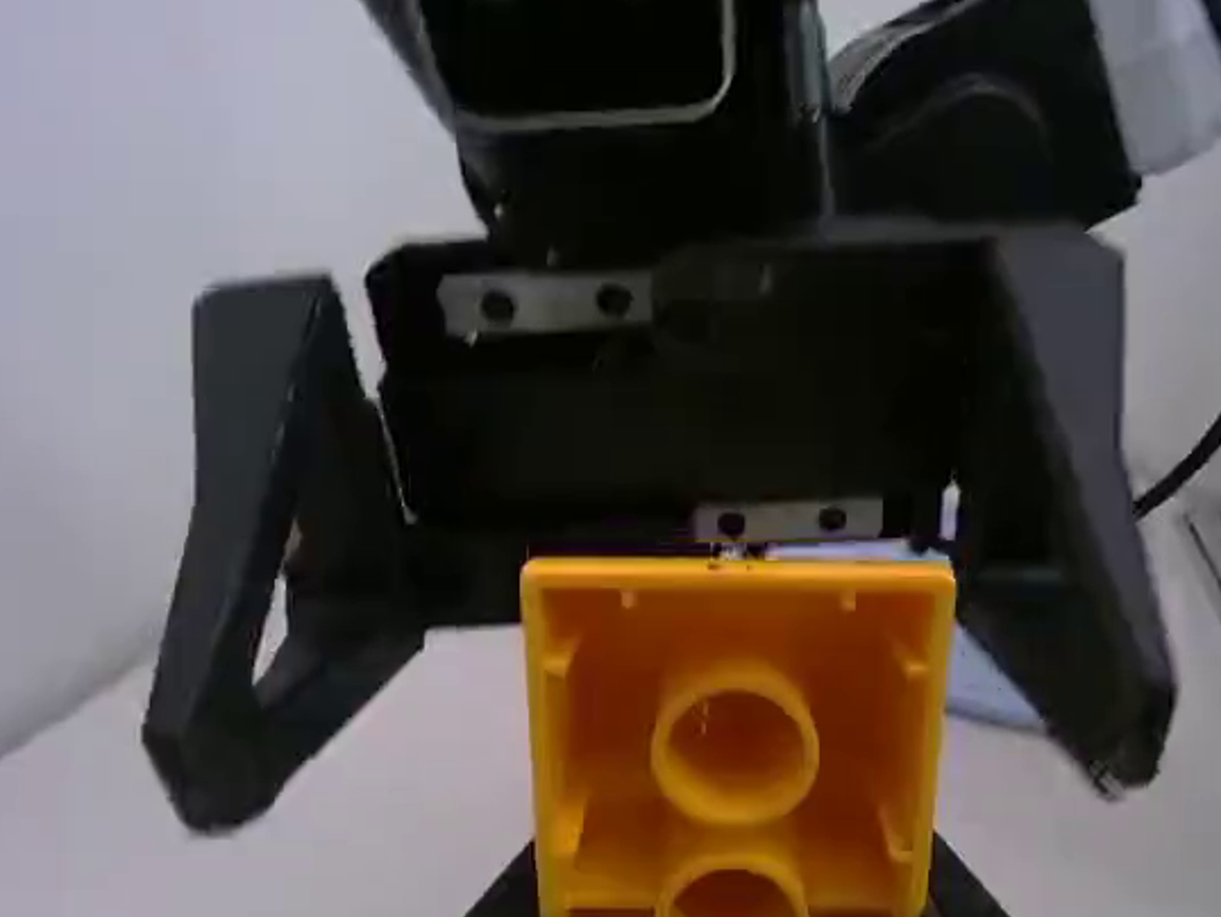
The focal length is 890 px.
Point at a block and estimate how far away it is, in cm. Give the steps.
Position in the image: (743, 836)
Endpoints: (536, 822), (931, 822)
Apparent size = 931 - 536 = 395 px
True size ~ 3.1 cm
Distance = focal length * true size / apparent size = 890 * 3.1 / 395 = 7.0 cm
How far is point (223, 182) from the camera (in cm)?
50.9
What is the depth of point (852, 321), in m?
0.142
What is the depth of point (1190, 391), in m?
0.852
